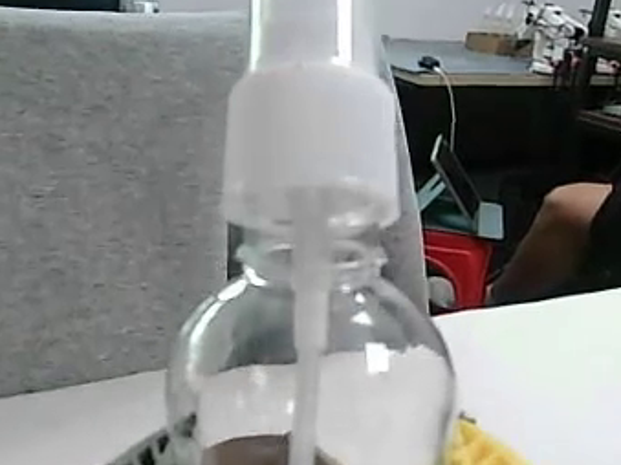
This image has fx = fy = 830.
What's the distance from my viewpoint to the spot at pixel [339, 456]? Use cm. 10.3 centimeters.
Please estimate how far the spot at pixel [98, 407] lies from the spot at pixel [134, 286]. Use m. 0.079 meters.
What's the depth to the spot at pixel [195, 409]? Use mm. 111 millimeters.
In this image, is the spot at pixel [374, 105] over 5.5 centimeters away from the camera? Yes.
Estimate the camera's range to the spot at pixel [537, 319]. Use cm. 58.6 centimeters.
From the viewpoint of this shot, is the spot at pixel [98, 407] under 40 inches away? Yes.
